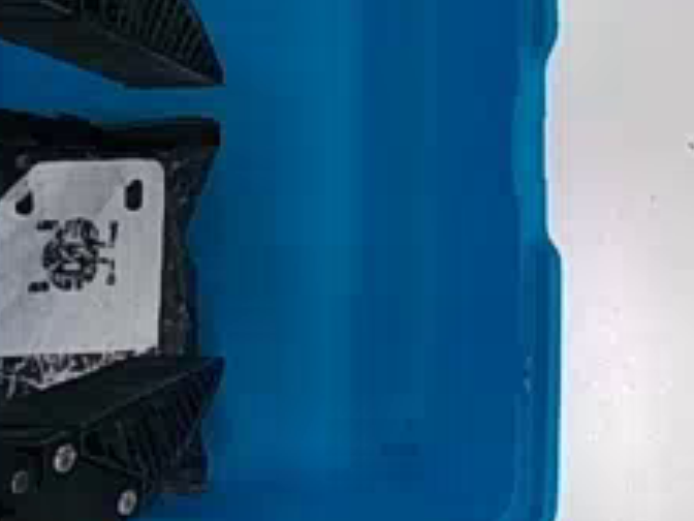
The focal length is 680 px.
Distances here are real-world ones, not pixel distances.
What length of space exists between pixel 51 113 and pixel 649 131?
29.7 centimetres

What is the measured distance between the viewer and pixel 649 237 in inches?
13.99

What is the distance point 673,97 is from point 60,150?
317 millimetres

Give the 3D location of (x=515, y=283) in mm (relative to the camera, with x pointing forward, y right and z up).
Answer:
(258, 66, -9)

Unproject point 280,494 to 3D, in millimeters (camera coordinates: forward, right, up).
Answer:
(278, -25, -92)

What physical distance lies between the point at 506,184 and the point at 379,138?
7.4 cm

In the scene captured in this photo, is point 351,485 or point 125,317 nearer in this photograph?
point 125,317

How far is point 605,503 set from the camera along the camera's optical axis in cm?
33.7

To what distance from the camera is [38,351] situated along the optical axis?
0.776ft

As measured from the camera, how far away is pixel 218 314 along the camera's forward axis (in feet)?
0.961

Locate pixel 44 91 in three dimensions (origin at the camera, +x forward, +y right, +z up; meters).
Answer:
(0.279, -0.117, 0.067)

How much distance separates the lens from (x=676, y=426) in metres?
0.353

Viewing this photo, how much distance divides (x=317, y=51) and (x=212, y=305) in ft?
0.407

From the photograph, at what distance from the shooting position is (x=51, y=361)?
0.237 meters

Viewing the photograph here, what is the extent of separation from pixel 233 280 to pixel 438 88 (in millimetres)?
127

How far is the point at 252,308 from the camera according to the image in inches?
11.67

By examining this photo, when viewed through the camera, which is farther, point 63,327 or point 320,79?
point 320,79

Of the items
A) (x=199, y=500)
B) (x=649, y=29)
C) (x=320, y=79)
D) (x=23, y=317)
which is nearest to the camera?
(x=23, y=317)

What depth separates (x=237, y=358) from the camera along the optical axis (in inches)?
11.57

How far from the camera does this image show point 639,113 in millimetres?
358

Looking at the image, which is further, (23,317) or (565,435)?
(565,435)

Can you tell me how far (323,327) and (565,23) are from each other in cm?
20.9

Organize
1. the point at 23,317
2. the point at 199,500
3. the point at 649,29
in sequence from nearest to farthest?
the point at 23,317 < the point at 199,500 < the point at 649,29
